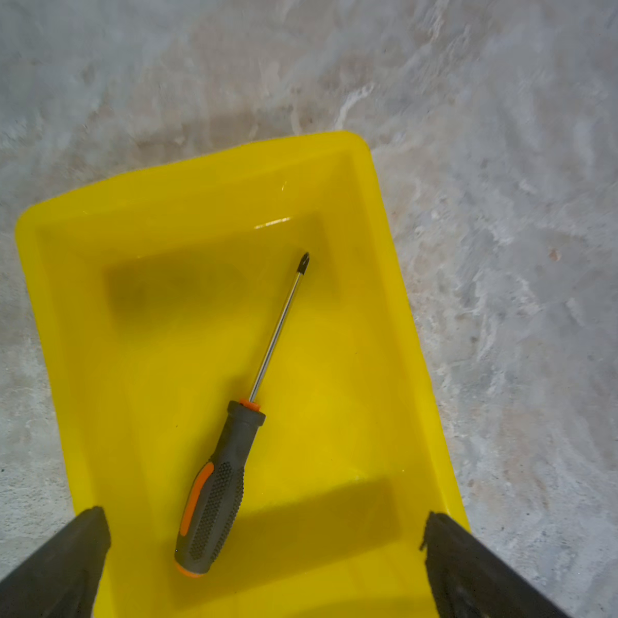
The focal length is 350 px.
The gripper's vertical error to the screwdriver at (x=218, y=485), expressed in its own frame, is 9 cm down.
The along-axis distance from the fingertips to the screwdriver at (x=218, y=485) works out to 8 cm.
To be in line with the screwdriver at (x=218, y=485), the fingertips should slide 3 cm to the left.
